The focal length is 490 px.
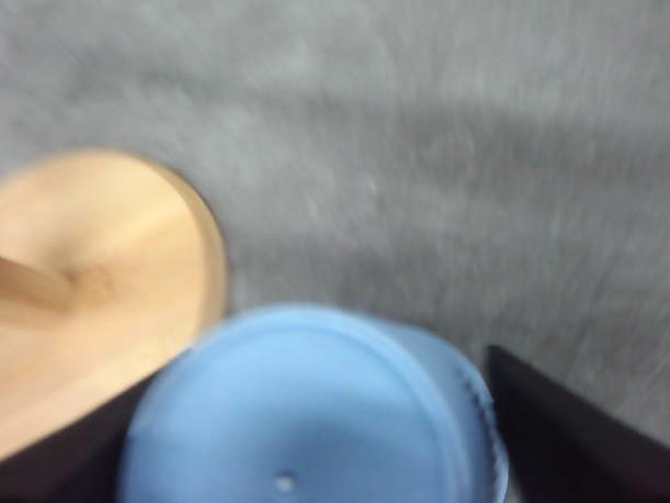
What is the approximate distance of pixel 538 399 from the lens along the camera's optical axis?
0.096 meters

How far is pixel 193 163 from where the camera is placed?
233mm

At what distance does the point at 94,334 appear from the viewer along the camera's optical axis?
0.651 ft

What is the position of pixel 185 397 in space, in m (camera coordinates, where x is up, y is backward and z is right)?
(-0.025, -0.085, -0.025)

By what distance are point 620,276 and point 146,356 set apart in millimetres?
177

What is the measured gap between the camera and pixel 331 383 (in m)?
0.080

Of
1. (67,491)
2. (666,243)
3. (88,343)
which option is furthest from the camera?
(88,343)

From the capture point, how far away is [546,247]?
0.185 metres

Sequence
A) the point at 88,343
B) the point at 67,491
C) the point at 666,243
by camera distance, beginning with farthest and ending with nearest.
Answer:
the point at 88,343 > the point at 666,243 > the point at 67,491

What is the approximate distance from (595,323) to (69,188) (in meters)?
0.220

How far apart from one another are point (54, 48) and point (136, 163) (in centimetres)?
11.7

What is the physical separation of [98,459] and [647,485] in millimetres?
82

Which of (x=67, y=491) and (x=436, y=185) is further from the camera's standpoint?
(x=436, y=185)

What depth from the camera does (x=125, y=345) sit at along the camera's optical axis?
0.639 ft

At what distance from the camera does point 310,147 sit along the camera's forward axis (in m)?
0.221

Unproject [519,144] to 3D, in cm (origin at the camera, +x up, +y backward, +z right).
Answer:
(4.3, -20.0, 7.5)

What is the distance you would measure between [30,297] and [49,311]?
0.011 m

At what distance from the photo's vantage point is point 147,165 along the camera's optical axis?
0.722 feet

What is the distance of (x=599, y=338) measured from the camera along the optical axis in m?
0.171

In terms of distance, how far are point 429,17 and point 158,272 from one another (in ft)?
0.545

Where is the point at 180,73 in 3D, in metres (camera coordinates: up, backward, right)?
(0.090, -0.253, -0.078)

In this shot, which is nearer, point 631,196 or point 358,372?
point 358,372

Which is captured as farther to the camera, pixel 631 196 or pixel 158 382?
pixel 631 196
